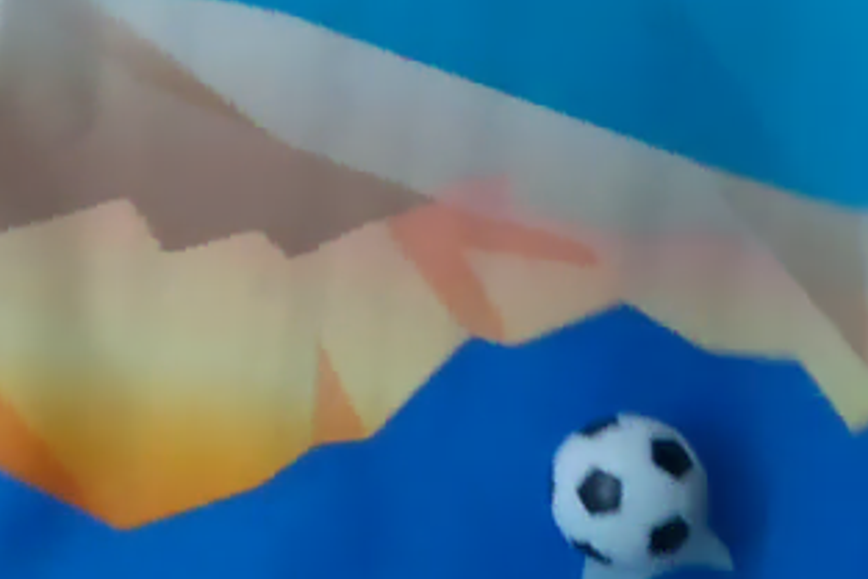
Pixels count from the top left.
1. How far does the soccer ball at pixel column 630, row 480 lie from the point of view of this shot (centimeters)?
Roughly 27.1 centimeters
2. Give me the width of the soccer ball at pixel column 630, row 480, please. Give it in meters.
Roughly 0.033 meters
